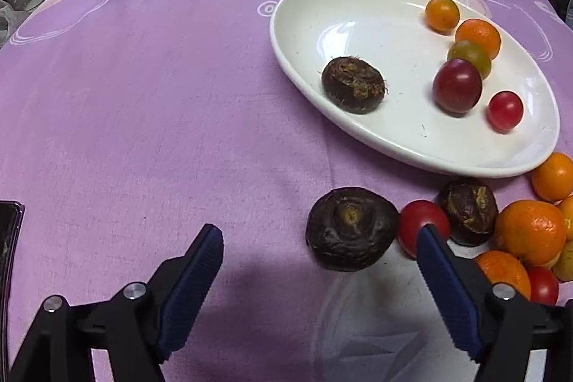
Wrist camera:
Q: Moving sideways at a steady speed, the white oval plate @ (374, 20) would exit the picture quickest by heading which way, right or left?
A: right
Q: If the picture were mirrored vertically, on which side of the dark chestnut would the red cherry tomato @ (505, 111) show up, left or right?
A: right
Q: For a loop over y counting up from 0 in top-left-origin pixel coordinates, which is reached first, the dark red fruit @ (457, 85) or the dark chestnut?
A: the dark red fruit
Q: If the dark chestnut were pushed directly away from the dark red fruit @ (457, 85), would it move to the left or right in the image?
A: left
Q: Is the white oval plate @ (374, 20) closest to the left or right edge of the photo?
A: right
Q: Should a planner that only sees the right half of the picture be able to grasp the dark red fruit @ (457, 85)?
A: yes
